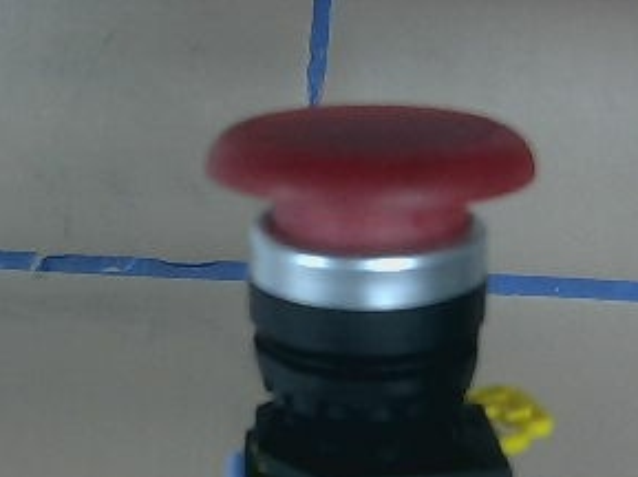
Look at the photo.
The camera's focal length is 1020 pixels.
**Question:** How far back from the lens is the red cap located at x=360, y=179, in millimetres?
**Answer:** It's roughly 120 millimetres from the lens.

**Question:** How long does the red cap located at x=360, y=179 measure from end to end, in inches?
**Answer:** around 1.6 inches

